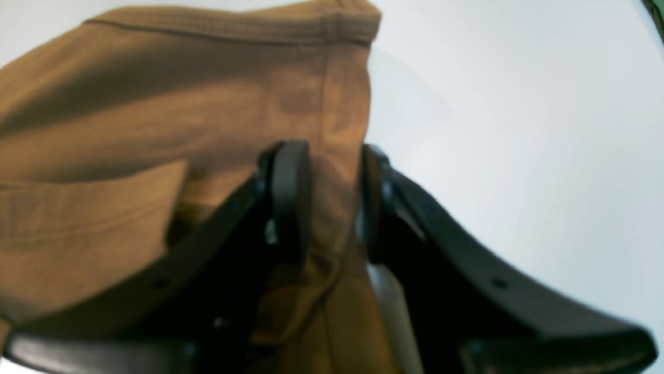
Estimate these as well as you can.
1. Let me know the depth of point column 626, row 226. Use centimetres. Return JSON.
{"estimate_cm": 12.2}
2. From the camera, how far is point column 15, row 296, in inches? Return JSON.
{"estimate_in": 3.9}
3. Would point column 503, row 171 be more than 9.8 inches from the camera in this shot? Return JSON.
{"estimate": false}
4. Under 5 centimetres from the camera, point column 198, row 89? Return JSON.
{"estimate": false}
